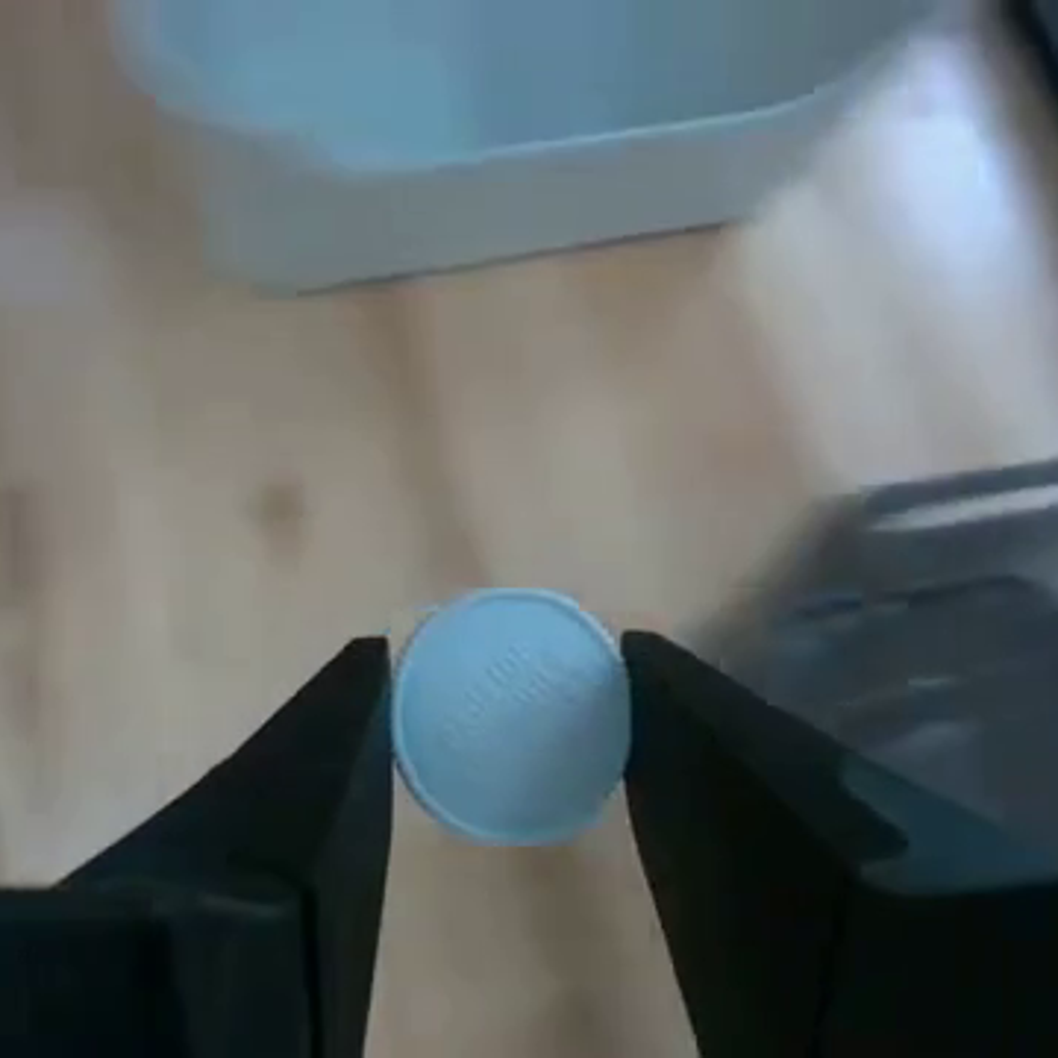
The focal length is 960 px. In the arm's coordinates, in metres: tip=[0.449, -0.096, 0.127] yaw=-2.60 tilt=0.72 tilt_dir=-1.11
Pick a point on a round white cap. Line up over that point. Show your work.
Round white cap: at (506, 715)
Going straight down, the gripper lands at: (524, 686)
Offset right in the image ≈ -0.004 m
Offset up in the image ≈ -0.005 m
Image right, in the arm's axes = (cos(yaw), sin(yaw)) = (cos(-2.60), sin(-2.60)) = (-0.857, -0.516)
Image up, in the arm's axes = (-sin(yaw), cos(yaw)) = (0.516, -0.857)
Move = offset right × image right + offset up × image up = -0.004 × (-0.857, -0.516) + (-0.005) × (0.516, -0.857) = (0.001, 0.006) m
Goal = tip + move = (0.449, -0.096) + (0.001, 0.006) = (0.450, -0.090) m
Distance to move = √(0.001² + 0.006²) = 0.006 m
Lined up already (within 0.02 m)? 0.006 < 0.02, so yes
